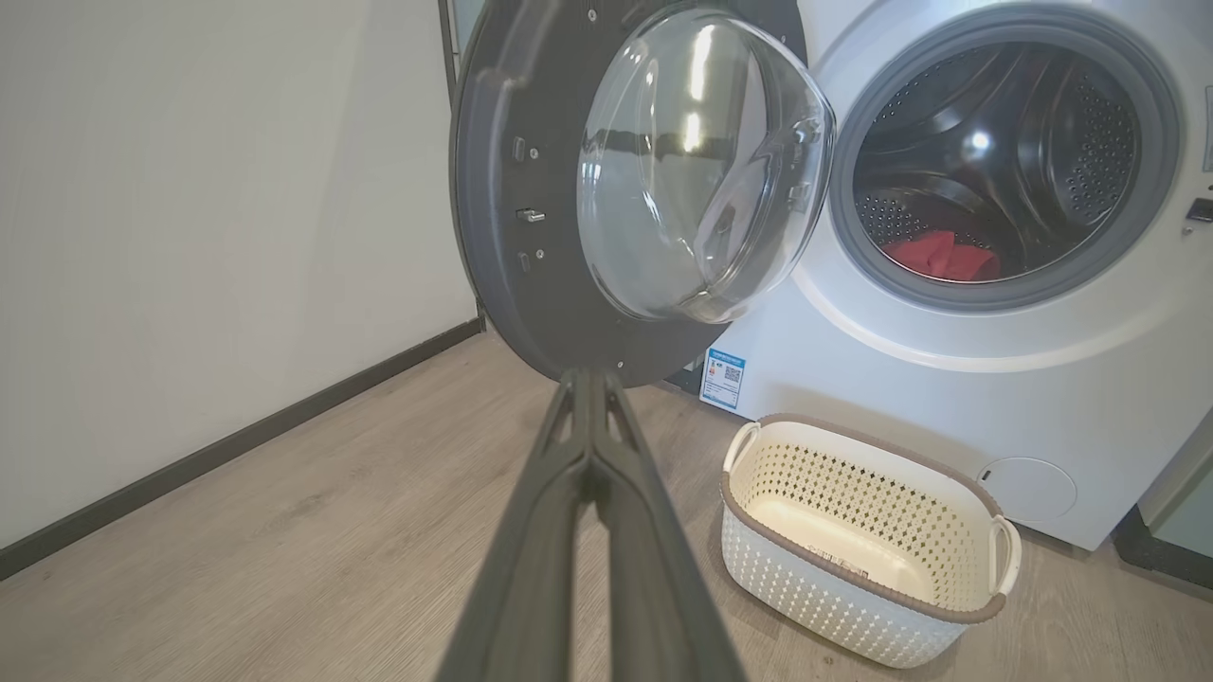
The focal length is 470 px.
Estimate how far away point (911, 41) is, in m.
0.51
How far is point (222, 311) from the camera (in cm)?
76.7
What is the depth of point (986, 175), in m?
0.53
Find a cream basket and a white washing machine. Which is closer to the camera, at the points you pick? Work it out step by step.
Cream basket: pixel (852, 597), depth ≈ 45.8 cm
White washing machine: pixel (947, 397), depth ≈ 63.2 cm
Compare the depths: 45.8 < 63.2
Closer: cream basket
